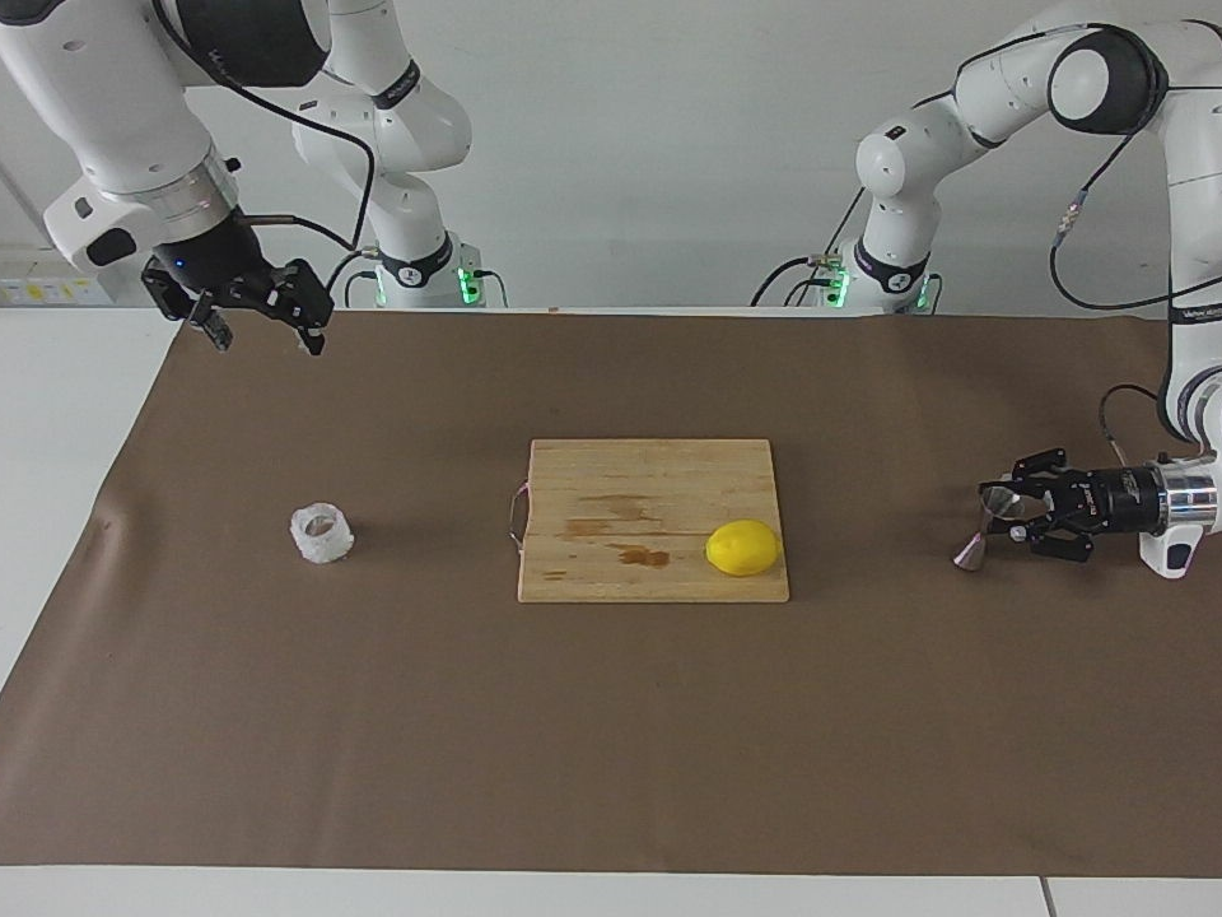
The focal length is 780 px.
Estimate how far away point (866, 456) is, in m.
1.088
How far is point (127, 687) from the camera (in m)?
0.885
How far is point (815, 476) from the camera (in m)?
1.071
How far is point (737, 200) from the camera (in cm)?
182.2
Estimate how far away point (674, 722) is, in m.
0.871
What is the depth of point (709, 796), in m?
0.826
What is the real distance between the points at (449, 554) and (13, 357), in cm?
77.4
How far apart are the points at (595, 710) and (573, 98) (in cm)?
126.5
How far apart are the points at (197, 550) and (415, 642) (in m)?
0.319
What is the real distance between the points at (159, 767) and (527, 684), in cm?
39.5
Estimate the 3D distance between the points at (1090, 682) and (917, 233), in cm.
69.7
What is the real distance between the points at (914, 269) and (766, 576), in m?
0.649
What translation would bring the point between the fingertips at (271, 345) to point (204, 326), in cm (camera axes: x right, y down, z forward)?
-4.6, -1.3, -3.3
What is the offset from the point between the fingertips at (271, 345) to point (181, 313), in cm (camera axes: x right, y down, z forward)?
-6.3, -2.3, -4.0
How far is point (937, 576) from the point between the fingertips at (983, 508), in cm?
11.1
